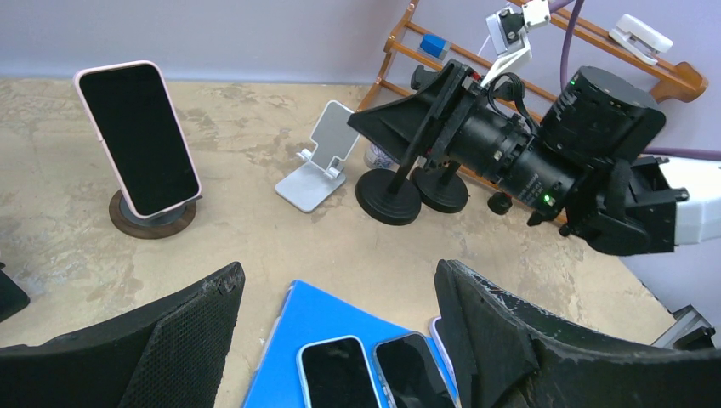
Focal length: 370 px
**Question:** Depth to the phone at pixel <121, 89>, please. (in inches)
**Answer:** 13.4

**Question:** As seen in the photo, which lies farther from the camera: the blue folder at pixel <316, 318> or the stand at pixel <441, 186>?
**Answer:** stand

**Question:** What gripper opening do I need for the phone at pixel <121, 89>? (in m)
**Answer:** 0.073

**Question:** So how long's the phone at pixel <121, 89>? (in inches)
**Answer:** 5.9

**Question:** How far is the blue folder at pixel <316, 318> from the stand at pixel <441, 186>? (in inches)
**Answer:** 13.5

